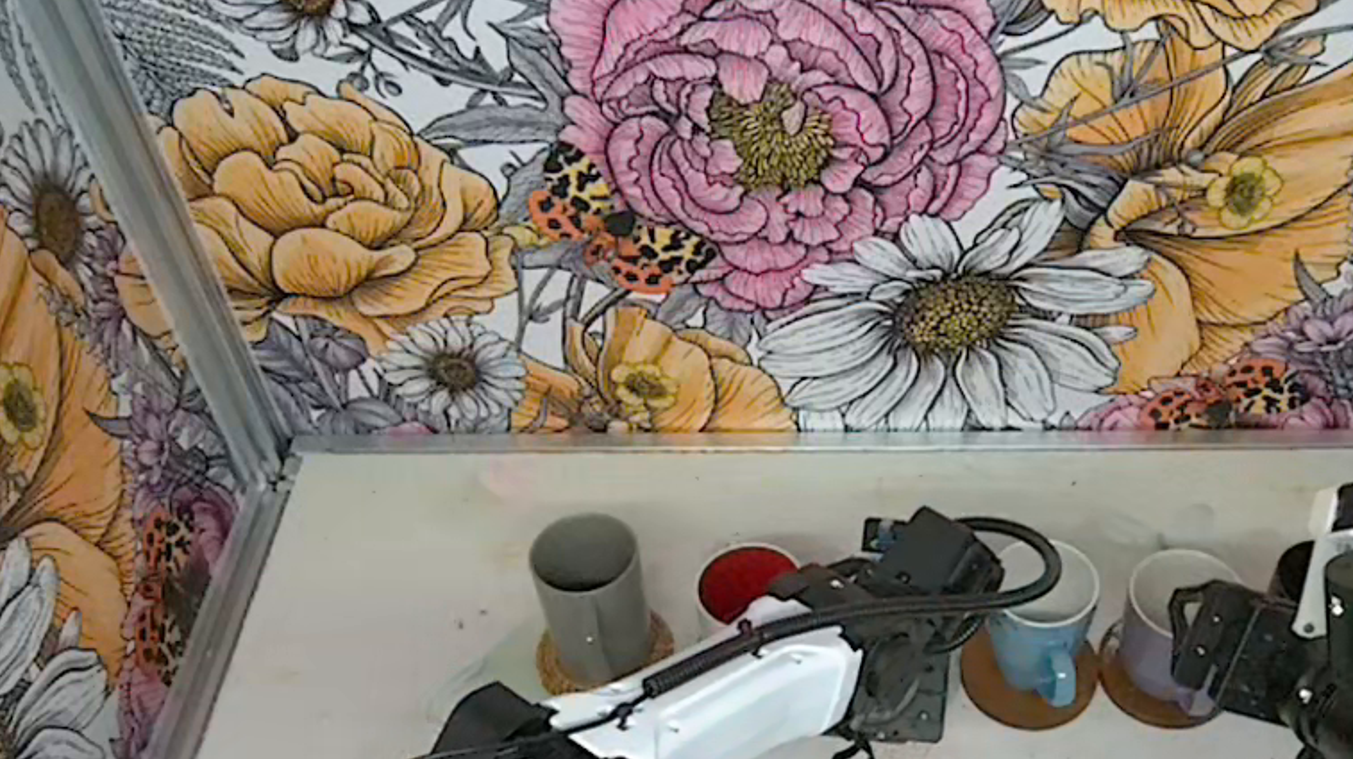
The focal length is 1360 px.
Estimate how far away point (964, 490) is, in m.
1.24
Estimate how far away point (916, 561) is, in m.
0.79
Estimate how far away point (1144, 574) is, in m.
1.02
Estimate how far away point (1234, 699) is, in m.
0.77
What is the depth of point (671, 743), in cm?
59.0
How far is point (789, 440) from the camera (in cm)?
129.3
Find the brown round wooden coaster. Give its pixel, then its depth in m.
(1117, 686), 1.077 m
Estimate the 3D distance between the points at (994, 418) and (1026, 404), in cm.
3.5
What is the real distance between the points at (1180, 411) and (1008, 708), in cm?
39.3
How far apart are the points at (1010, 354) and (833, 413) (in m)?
0.17
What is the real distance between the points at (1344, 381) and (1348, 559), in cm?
63.9
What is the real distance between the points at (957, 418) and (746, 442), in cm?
20.1
